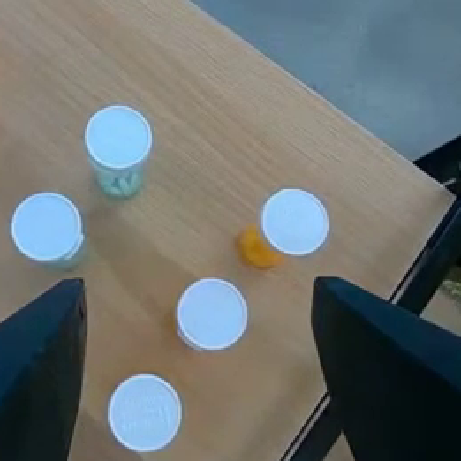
the white cap at pixel (145,405) width across: 2.6 cm
distance camera to the white cap at pixel (145,405): 20.3 cm
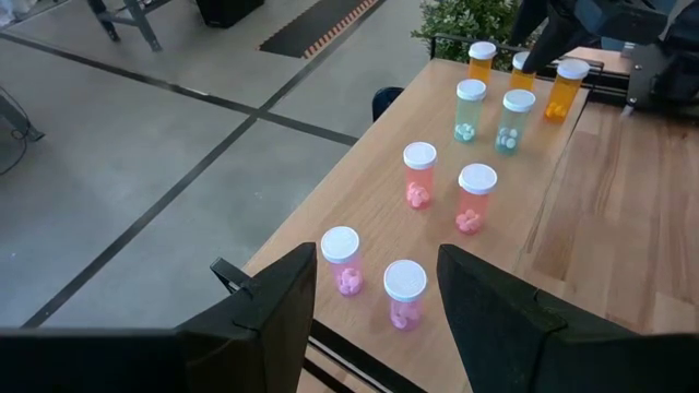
distance camera to the pink bottle at pixel (421,152): 29.0 cm
